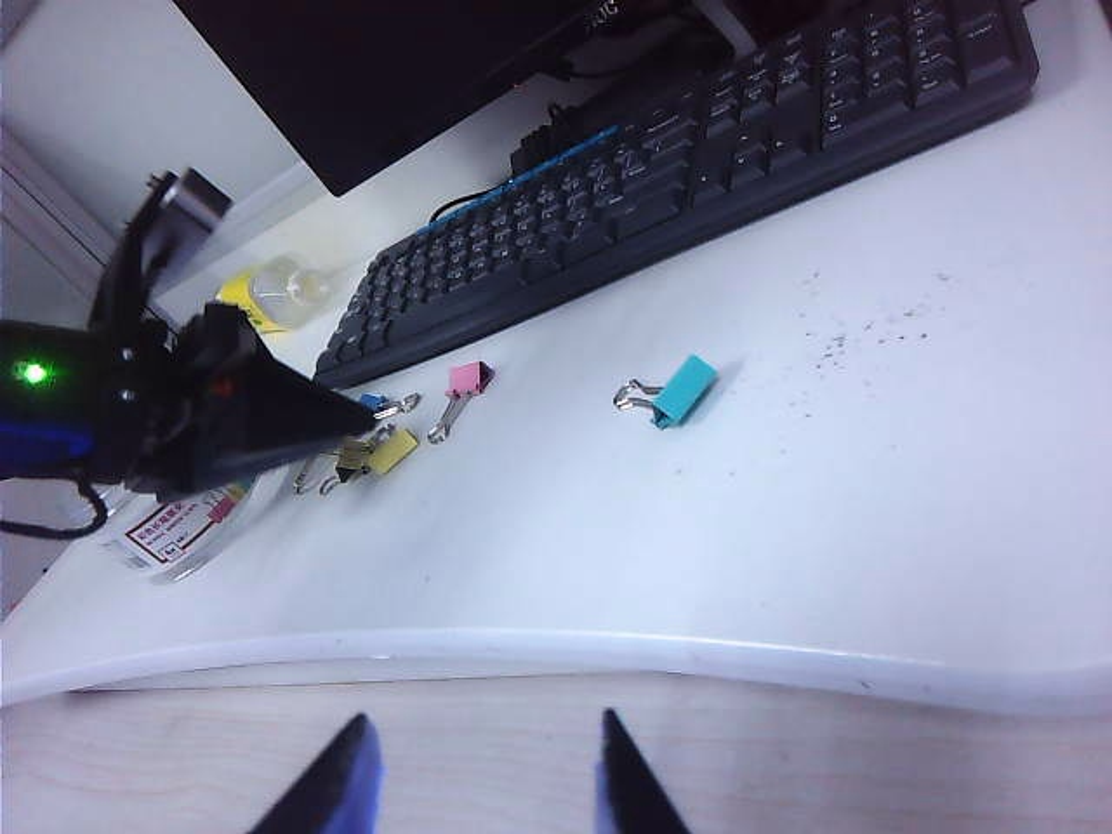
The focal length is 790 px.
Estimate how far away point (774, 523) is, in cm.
22.9
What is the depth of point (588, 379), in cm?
35.2
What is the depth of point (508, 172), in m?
0.673
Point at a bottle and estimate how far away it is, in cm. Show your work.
Pixel: (280, 294)
Endpoints: (248, 270), (310, 317)
Span in the image = √((310 - 248)² + (317 - 270)²) = 78 px
True span ≈ 6.8 cm
Depth = focal length × true span / span in the image = 790 × 6.8 / 78 = 68.9 cm
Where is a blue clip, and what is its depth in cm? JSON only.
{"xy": [673, 400], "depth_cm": 28.3}
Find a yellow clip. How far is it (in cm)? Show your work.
Pixel: (400, 443)
Endpoints: (371, 469), (410, 435)
Span in the image = √((410 - 371)² + (469 - 435)²) = 52 px
True span ≈ 2.7 cm
Depth = focal length × true span / span in the image = 790 × 2.7 / 52 = 41.0 cm
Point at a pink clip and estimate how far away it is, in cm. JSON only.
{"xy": [469, 377], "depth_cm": 40.9}
